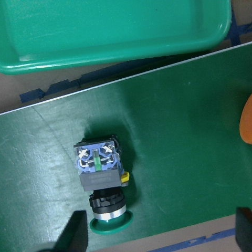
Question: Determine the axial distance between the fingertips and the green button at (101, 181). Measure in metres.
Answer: Something like 0.042 metres.

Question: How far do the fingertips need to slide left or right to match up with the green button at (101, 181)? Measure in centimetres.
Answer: Around 4.5 centimetres to the left.

